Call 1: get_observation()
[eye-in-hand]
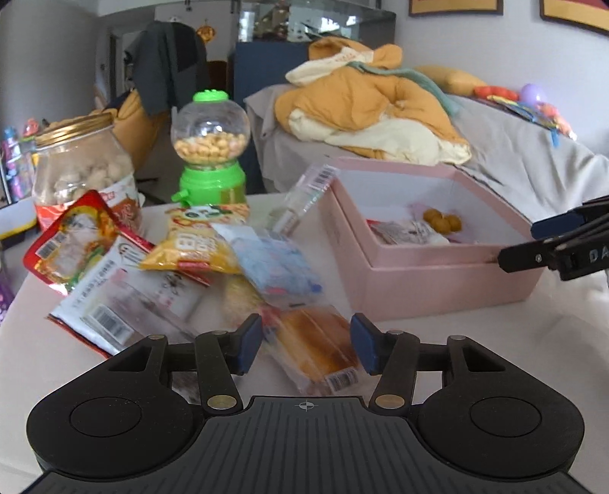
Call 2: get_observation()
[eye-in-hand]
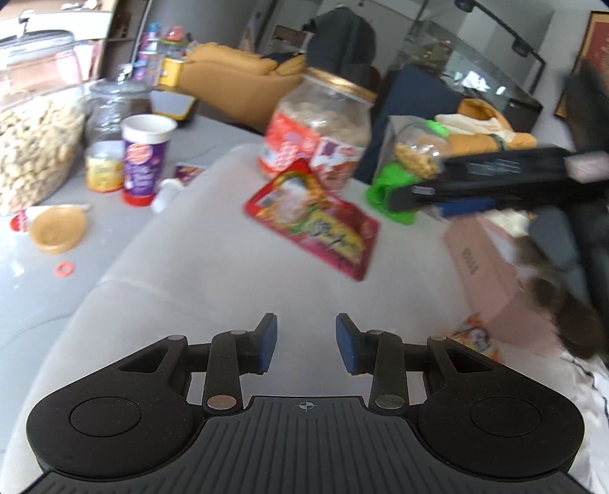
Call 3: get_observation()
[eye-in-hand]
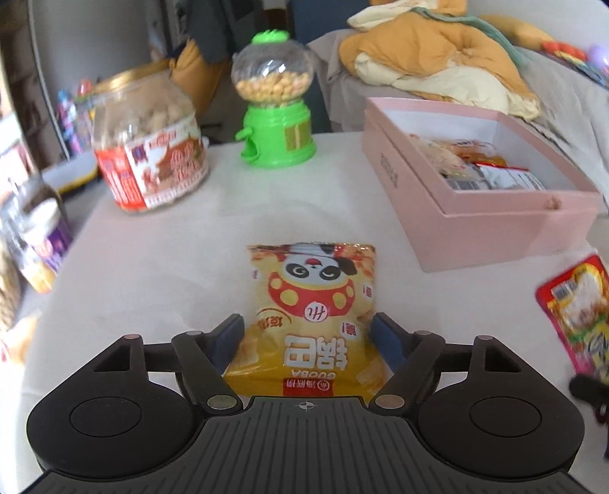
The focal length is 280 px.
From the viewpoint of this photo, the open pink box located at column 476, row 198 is 145 millimetres away.
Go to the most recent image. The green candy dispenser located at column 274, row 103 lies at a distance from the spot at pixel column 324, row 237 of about 155 millimetres.
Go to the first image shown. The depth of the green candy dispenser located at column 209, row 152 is 256 millimetres.
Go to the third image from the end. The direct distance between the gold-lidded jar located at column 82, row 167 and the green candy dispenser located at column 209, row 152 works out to 126 millimetres.
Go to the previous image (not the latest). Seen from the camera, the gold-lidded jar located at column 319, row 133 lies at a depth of 277 millimetres.
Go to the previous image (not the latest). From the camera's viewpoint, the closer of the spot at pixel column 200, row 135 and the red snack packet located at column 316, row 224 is the red snack packet located at column 316, row 224.
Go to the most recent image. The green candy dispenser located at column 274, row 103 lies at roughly 261 millimetres from the camera.
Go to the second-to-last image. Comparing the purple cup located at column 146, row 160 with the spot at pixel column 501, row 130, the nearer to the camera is the purple cup located at column 146, row 160.
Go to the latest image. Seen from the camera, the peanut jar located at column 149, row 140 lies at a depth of 209 millimetres.
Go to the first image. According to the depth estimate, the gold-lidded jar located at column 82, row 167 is 183 millimetres from the camera.
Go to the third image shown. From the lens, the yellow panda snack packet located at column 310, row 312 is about 132 millimetres away.
